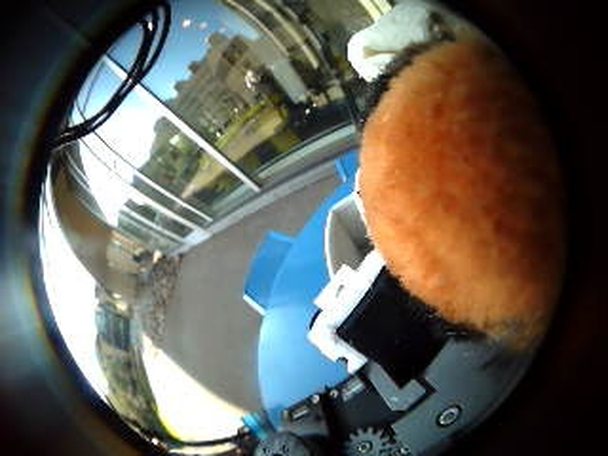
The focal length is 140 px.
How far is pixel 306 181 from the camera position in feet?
5.33

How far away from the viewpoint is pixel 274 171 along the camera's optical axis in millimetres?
1646

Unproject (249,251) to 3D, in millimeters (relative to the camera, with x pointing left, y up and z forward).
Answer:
(643, -331, 1684)

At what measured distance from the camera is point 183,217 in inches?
81.36

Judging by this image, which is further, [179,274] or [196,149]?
[179,274]

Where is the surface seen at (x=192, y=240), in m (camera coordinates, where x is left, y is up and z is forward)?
(2.339, -0.338, 2.612)

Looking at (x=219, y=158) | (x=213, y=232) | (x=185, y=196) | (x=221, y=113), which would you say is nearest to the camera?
(x=221, y=113)

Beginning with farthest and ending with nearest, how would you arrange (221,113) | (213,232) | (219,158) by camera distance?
(213,232), (219,158), (221,113)

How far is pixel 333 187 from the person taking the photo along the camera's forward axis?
4.863 ft

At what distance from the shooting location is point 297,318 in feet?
0.93

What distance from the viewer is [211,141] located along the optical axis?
1.17m

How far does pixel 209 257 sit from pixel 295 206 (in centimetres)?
176.8

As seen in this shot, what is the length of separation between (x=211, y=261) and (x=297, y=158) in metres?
2.03

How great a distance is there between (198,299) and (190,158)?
82.12 inches

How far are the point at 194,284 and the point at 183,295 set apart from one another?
61.0cm

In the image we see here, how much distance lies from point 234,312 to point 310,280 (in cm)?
158.2

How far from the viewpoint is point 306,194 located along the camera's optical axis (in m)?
1.63

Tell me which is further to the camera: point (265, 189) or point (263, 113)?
point (265, 189)

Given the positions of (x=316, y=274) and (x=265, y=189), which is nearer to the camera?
(x=316, y=274)

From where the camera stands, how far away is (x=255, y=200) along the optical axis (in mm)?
1816

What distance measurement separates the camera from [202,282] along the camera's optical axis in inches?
78.35

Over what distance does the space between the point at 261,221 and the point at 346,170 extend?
136.3cm

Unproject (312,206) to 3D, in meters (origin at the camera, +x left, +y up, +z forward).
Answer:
(-0.100, 0.191, 1.503)
